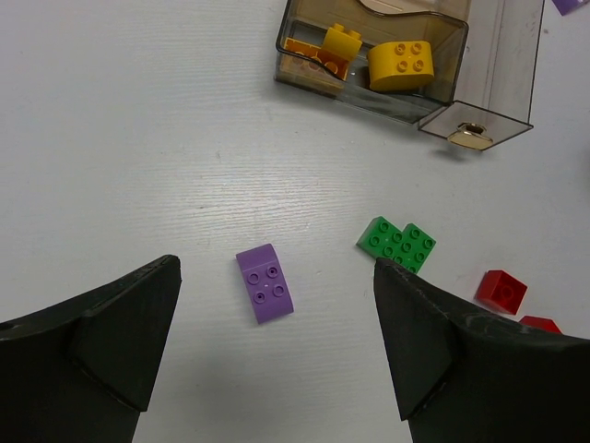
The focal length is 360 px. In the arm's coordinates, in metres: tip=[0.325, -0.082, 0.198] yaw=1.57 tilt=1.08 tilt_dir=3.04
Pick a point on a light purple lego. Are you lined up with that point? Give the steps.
Light purple lego: at (259, 263)
Spot straight below the gripper: (250, 279)
Gap right in the picture ≈ 0.007 m
Gap up in the picture ≈ 0.012 m
Picture right, in the arm's axes = (cos(yaw), sin(yaw)) = (cos(1.57), sin(1.57)) = (0.001, 1.000)
Picture up, in the arm's axes = (-sin(yaw), cos(yaw)) = (-1.000, 0.001)
Move = gap right × picture right + gap up × picture up = 0.007 × (0.001, 1.000) + 0.012 × (-1.000, 0.001) = (-0.012, 0.007) m
New position = tip + move = (0.325, -0.082) + (-0.012, 0.007) = (0.313, -0.075) m
Distance to move = √((-0.012)² + 0.007²) = 0.014 m
Lined up (within 0.02 m)? 0.014 < 0.02, so yes
